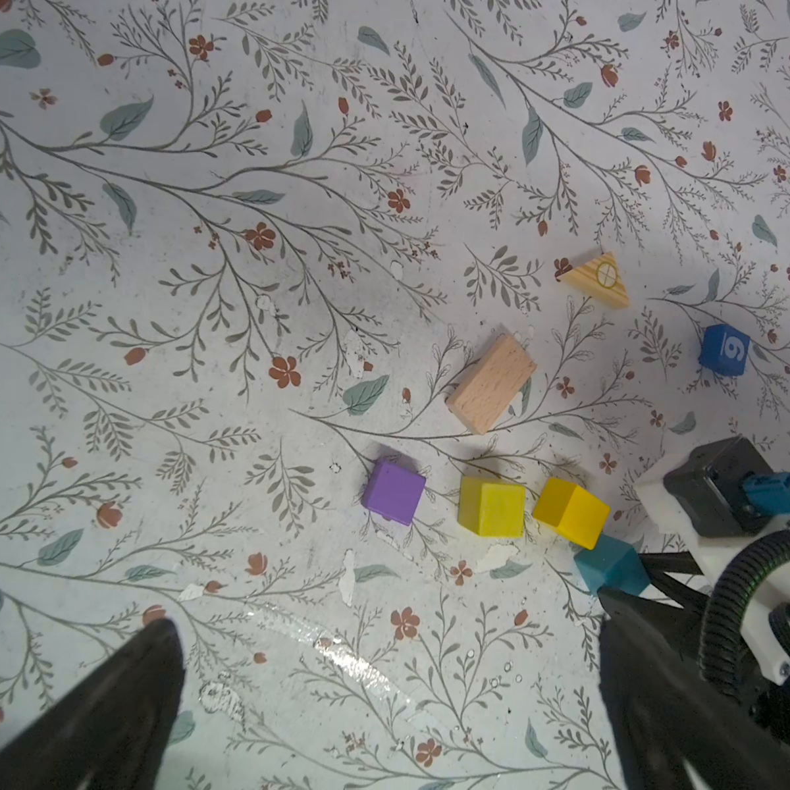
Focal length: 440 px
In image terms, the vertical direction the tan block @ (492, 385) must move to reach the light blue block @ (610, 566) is down.
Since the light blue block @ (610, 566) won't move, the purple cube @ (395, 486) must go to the right in the image to meet it.
